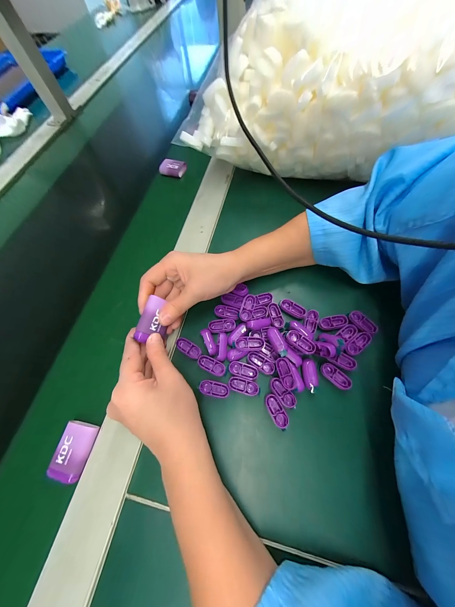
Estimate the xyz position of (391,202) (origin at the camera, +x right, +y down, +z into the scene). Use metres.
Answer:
(0.171, -0.105, 0.226)

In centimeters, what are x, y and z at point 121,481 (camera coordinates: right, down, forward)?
(-12.7, 21.3, 25.8)

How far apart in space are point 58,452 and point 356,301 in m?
0.38

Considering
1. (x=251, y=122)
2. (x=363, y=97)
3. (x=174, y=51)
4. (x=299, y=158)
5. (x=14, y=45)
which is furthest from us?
(x=174, y=51)

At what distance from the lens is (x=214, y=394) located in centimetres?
23.8

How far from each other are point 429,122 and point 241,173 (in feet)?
0.79

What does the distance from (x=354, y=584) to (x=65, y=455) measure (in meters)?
0.27

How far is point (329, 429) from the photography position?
0.757ft

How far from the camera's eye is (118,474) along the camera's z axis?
0.853ft

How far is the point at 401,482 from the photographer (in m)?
0.17

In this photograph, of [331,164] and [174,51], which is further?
[174,51]

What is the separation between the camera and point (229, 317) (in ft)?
0.90

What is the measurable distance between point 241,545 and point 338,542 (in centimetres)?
10.0

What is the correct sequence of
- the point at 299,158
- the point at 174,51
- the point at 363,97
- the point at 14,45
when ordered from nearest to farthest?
the point at 363,97
the point at 299,158
the point at 14,45
the point at 174,51

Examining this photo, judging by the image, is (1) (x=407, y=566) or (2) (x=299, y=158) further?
(2) (x=299, y=158)

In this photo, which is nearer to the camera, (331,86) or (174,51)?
(331,86)

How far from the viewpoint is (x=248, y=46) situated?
0.27m

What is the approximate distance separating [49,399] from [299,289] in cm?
64.5

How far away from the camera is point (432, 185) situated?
19.2cm

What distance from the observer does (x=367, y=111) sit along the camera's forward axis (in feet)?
0.81

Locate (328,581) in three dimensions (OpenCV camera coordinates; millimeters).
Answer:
(75, 208, 161)

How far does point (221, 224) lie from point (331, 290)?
0.21m

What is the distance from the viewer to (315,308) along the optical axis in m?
0.29
